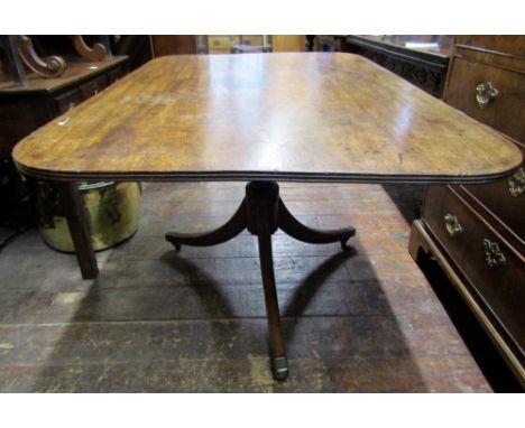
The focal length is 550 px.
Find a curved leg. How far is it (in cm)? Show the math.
Location: (212, 235)
Edge pixels: (174, 244), (245, 221)
Apparent size = sqrt((245 - 174)^2 + (244 - 221)^2) = 75 px
Actual size ≈ 25.5 cm
Depth = focal length * actual size / apparent size = 550 * 25.5 / 75 = 187.0 cm
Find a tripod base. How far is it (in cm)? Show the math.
Location: (263, 226)
Edge pixels: (251, 182), (287, 374)
Apparent size = sqrt((287 - 251)^2 + (374 - 182)^2) = 195 px
Actual size ≈ 58.5 cm
Depth = focal length * actual size / apparent size = 550 * 58.5 / 195 = 165.0 cm
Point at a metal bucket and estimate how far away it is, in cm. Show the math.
Location: (100, 214)
Edge pixels: (40, 229), (139, 204)
Apparent size = sqrt((139 - 40)^2 + (229 - 204)^2) = 102 px
Actual size ≈ 37.0 cm
Depth = focal length * actual size / apparent size = 550 * 37.0 / 102 = 199.5 cm
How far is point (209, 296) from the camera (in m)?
1.80
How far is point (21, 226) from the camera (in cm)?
218.5
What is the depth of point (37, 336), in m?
1.65
